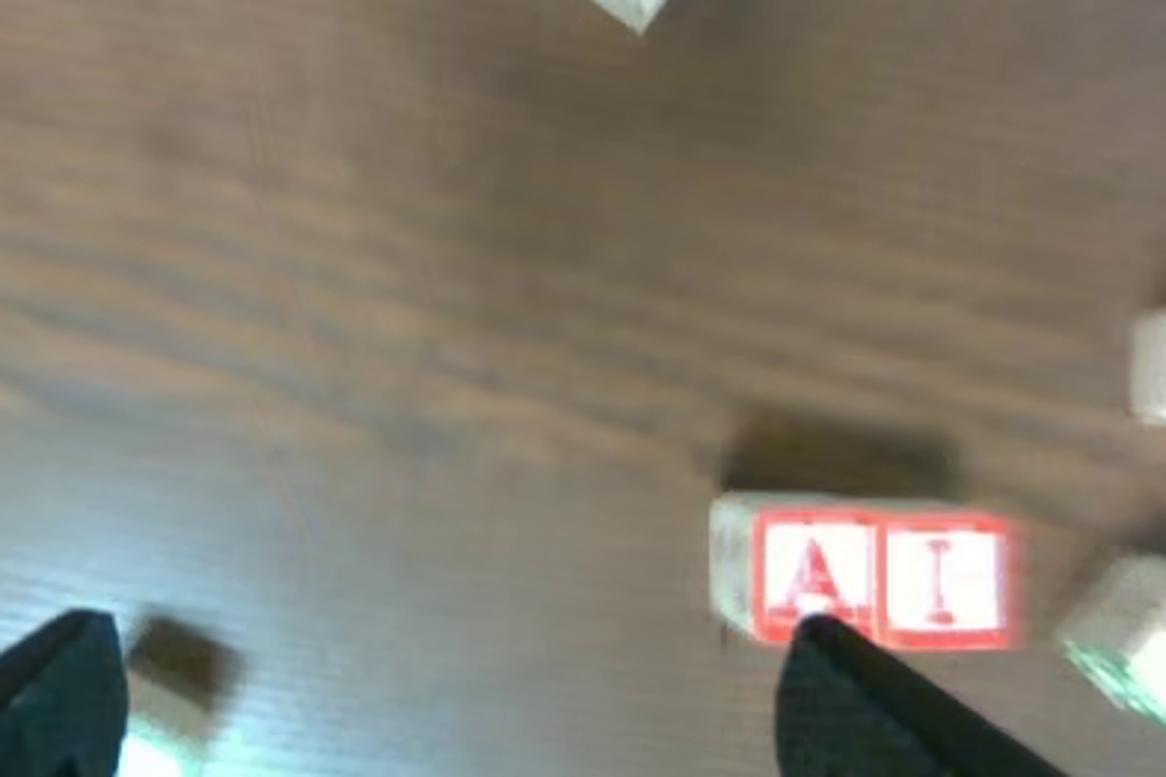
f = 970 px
To pick up the red-edged block at pixel x=947, y=553, how wide is it across (centimeters)? Number only.
Answer: 3.2
